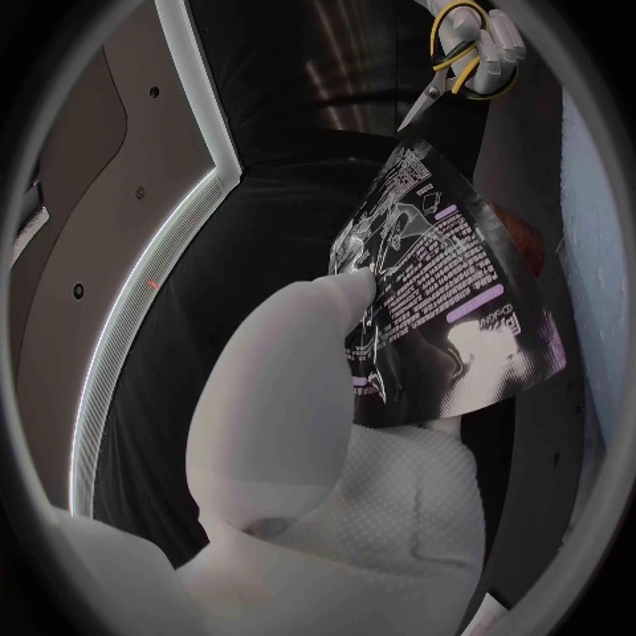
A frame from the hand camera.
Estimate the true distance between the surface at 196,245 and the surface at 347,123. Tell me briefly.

Straight line: 1.152 m.

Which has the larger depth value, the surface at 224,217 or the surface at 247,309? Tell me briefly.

the surface at 224,217

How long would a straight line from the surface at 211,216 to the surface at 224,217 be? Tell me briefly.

Roughly 0.174 m in a straight line.

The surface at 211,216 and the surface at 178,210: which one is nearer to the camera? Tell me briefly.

Looks like the surface at 178,210.

